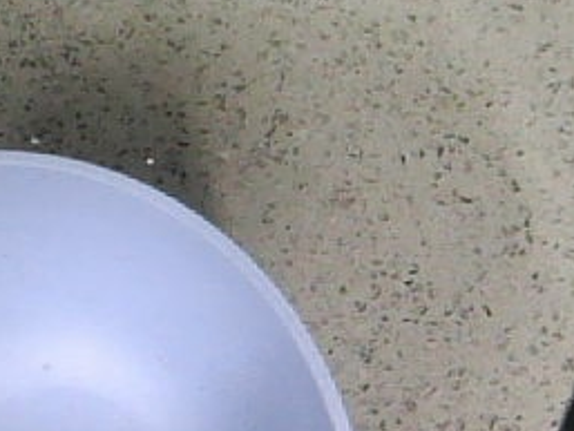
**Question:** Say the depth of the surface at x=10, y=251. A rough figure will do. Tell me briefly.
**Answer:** Relative to the camera, the surface at x=10, y=251 sits at a depth of 10 inches.

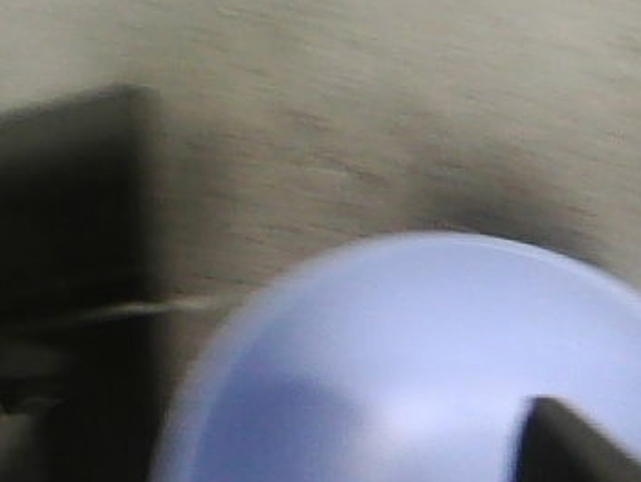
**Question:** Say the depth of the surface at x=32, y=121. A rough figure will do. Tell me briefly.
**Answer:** Relative to the camera, the surface at x=32, y=121 sits at a depth of 15 inches.

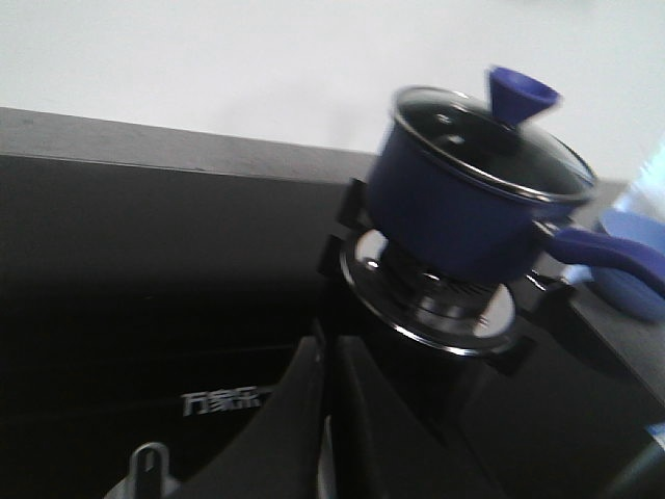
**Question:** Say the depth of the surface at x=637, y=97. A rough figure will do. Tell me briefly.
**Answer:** Relative to the camera, the surface at x=637, y=97 sits at a depth of 32 inches.

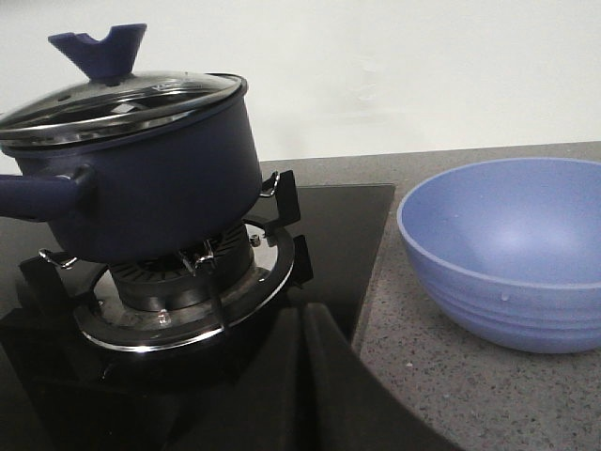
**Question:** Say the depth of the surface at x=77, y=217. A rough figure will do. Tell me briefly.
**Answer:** Relative to the camera, the surface at x=77, y=217 sits at a depth of 11 inches.

